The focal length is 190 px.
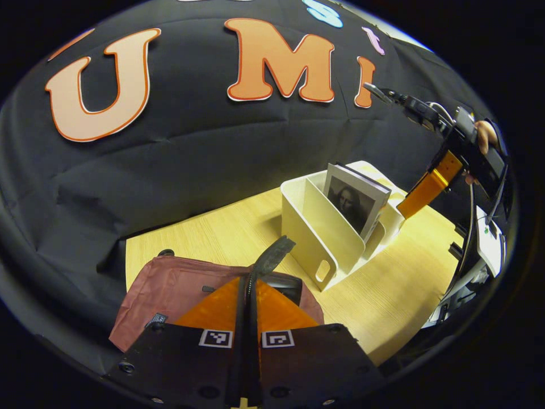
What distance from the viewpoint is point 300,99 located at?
45.4 cm

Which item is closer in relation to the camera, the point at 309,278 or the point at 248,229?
the point at 309,278

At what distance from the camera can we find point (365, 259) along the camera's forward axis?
44.2cm

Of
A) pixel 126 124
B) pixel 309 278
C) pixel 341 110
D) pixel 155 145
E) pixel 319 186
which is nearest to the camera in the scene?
pixel 126 124

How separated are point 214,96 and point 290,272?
523 millimetres

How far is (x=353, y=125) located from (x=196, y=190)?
0.720 m

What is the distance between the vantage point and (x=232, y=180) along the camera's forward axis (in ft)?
1.837

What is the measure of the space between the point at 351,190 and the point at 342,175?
4.3 cm

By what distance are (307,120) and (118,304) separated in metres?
0.888

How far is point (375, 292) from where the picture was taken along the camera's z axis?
36.3 cm

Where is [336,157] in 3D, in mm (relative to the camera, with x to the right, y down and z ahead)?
(300, -242, 778)

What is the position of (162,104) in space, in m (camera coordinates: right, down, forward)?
(-0.223, -0.250, 0.279)

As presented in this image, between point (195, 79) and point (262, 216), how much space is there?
501 millimetres

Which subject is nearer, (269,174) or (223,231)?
(223,231)

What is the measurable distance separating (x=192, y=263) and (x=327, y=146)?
0.669 meters

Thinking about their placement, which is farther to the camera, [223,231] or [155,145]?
[223,231]

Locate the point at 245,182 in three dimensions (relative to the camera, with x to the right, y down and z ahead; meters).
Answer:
(-0.089, -0.083, 0.597)

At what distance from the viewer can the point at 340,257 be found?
423 millimetres

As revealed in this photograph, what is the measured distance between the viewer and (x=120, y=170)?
0.324m

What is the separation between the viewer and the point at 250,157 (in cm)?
52.6

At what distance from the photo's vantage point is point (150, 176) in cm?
39.0

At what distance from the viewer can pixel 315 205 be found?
473 mm

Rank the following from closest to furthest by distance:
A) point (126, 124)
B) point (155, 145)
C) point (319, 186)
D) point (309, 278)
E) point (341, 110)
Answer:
point (126, 124) → point (155, 145) → point (309, 278) → point (319, 186) → point (341, 110)
